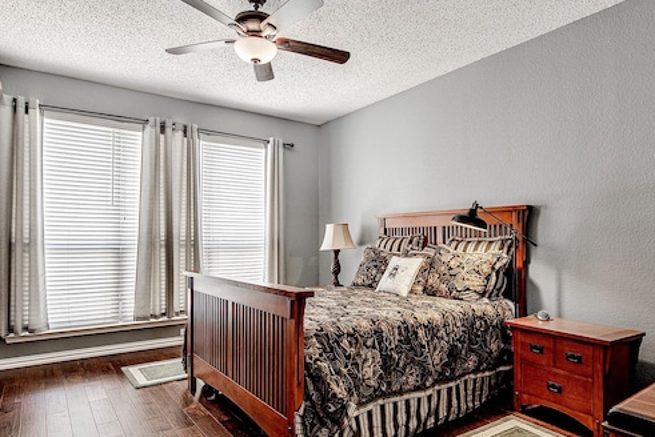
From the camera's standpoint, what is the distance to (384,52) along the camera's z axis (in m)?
3.59

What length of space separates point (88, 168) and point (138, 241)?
82 cm

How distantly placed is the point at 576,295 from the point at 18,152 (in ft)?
15.1

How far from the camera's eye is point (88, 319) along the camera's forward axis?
13.7 feet

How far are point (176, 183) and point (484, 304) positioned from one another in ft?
10.6

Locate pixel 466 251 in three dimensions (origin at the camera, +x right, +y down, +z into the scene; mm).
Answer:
(1094, 260, 3434)

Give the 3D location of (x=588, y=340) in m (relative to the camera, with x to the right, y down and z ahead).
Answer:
(1.44, 0.67, 2.37)

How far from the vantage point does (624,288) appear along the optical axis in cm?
274

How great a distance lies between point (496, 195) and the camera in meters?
3.58

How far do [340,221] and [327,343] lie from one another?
335 centimetres

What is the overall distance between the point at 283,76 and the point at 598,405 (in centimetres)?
348

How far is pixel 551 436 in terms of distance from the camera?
2.43m

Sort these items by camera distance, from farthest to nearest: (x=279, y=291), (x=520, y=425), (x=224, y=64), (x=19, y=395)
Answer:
(x=224, y=64) → (x=19, y=395) → (x=520, y=425) → (x=279, y=291)

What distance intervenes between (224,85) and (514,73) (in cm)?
264

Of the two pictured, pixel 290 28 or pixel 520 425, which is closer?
pixel 520 425

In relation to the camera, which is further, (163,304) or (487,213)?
(163,304)

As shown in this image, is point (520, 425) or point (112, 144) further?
point (112, 144)

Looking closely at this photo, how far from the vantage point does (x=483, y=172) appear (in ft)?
12.1

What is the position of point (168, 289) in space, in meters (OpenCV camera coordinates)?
(-1.64, 0.74, 4.52)

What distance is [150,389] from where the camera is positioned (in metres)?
3.25

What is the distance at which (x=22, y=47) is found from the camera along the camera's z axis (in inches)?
139

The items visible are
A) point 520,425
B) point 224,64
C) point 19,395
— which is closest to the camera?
point 520,425

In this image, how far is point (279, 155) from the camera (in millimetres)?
5342
